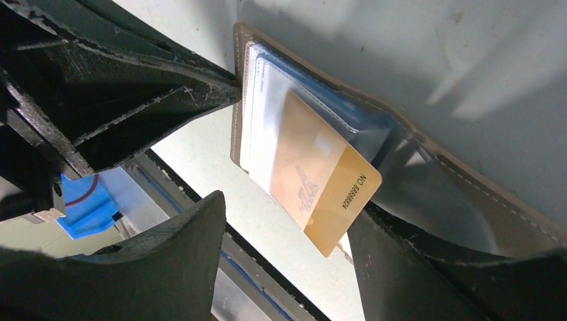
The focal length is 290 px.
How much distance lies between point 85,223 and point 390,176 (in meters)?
0.770

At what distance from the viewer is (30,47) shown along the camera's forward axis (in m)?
0.082

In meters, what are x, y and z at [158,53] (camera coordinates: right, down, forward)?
(-0.050, -0.043, 0.112)

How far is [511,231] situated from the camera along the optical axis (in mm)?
106

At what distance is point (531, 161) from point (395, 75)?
0.050m

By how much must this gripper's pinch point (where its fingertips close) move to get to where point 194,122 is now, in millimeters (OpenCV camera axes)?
(-68, -47, 67)

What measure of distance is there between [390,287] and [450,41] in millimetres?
75

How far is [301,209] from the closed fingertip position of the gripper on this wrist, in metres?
0.013

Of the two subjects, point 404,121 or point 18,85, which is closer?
point 18,85

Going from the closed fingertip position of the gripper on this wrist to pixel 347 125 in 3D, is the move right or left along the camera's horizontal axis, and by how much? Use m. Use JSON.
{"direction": "right", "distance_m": 0.023}

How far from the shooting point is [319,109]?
11.2 cm

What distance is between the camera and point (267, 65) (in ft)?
0.398

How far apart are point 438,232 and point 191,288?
10.5cm

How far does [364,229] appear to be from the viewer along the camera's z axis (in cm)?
11.1

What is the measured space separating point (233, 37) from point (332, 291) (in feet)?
0.648

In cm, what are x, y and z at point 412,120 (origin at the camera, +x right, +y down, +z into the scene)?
(4.7, -1.5, 10.6)

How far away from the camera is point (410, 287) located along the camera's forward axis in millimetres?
71

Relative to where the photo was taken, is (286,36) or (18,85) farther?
(286,36)

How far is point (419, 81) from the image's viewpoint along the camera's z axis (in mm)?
97

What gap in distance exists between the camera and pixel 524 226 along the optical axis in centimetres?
10.1

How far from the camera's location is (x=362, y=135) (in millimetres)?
105

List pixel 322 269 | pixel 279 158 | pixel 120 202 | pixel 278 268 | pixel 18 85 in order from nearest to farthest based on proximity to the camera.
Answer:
pixel 18 85 < pixel 279 158 < pixel 322 269 < pixel 278 268 < pixel 120 202

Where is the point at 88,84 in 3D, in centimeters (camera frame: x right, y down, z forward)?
(-7.3, -2.9, 10.5)

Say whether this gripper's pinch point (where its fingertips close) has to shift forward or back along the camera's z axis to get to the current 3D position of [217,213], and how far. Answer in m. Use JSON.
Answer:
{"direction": "back", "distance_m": 0.021}

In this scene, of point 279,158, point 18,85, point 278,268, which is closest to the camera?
point 18,85

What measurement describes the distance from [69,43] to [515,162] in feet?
0.471

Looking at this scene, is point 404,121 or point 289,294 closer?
point 404,121
